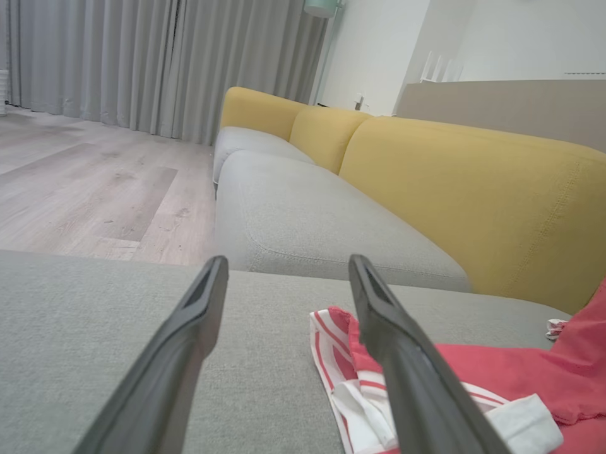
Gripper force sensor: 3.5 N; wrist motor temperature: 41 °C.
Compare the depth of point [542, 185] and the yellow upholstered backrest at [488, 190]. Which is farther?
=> the yellow upholstered backrest at [488, 190]
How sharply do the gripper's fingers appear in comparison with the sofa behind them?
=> The gripper's fingers appear blurrier than the sofa behind them.
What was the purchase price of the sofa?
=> The photo cannot show that.
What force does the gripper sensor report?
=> It reports 3.5 N.
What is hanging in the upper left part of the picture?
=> A grey curtain is hanging there.
